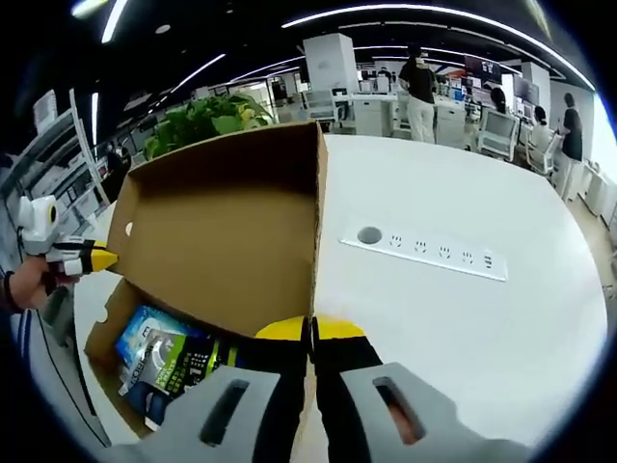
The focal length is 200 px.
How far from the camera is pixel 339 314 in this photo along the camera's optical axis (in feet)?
0.769

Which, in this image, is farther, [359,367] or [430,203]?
[430,203]

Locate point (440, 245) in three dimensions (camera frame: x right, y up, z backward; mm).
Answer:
(214, -29, -283)

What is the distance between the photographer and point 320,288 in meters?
0.269

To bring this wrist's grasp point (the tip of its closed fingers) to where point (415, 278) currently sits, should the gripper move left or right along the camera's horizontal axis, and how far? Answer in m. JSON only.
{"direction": "right", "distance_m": 0.138}

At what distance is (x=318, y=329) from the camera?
9.3 cm

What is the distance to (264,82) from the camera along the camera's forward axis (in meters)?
4.724

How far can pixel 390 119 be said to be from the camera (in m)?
2.678

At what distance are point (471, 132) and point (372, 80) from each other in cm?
330.4

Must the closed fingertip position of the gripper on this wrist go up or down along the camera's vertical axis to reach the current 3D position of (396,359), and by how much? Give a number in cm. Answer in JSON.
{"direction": "down", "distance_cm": 9.0}

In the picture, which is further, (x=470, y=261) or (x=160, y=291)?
(x=470, y=261)

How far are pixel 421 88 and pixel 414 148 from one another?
1810 mm

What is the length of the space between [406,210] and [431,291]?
0.598 feet

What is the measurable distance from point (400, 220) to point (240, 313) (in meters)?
0.307

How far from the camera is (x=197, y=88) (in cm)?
434.2

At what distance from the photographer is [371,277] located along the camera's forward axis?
0.879 ft

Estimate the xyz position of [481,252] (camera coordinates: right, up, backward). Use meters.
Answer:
(0.290, -0.041, -0.249)

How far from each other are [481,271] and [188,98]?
22.785 feet

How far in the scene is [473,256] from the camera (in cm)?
24.9

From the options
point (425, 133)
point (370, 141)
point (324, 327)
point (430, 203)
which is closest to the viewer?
point (324, 327)

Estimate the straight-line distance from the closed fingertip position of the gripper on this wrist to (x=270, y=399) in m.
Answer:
0.087

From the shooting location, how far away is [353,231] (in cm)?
34.7

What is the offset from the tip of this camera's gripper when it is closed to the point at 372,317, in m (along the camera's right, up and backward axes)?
(0.066, -0.054, -0.094)

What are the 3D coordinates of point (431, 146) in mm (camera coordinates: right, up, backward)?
(460, 307, -621)

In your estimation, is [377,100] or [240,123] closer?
[240,123]

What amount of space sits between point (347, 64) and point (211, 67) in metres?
3.789

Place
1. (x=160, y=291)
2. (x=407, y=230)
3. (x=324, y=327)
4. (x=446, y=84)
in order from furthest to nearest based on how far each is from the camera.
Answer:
(x=446, y=84) → (x=407, y=230) → (x=160, y=291) → (x=324, y=327)
